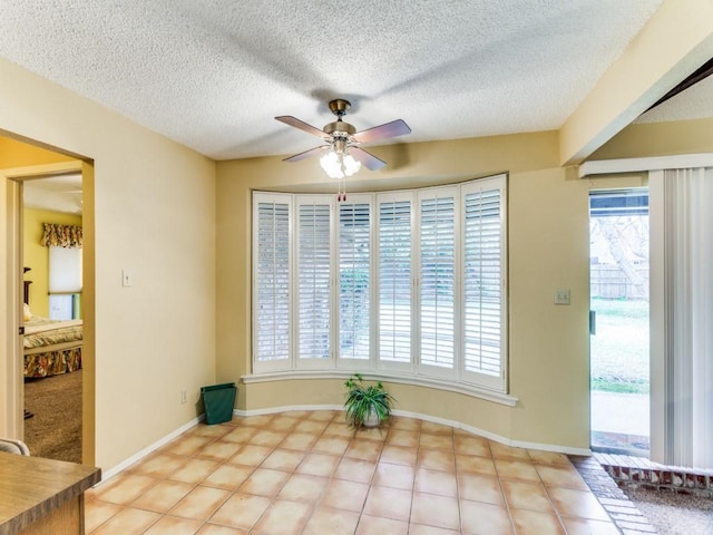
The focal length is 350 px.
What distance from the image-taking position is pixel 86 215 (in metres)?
2.39

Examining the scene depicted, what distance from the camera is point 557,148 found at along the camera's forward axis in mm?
2795

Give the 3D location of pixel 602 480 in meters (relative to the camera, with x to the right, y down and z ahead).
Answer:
(1.67, 1.45, 2.38)

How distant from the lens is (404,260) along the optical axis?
3.45 m

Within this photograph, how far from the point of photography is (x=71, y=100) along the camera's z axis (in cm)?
221

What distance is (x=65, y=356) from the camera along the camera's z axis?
16.7 feet

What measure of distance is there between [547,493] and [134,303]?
3.15 metres

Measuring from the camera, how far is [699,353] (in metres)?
2.45

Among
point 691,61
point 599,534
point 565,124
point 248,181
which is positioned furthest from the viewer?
point 248,181

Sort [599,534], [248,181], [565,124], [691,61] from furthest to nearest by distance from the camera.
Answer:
[248,181], [565,124], [599,534], [691,61]

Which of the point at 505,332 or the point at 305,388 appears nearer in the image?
the point at 505,332

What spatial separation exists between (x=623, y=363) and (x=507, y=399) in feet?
3.03

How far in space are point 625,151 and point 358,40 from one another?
2.24 m

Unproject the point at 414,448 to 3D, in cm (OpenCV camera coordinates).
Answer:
(47, 146, 282)

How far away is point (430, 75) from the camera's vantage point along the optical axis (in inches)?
80.9

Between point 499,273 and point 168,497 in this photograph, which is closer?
point 168,497

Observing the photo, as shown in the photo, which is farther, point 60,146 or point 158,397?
point 158,397

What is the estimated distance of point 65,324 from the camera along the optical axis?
534 centimetres

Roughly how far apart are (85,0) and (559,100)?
266cm

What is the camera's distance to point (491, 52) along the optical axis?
184cm

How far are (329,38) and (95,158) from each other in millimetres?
1793

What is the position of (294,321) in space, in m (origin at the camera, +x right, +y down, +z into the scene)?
(-0.64, 0.56, 3.62)

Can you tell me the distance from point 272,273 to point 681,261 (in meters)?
3.34
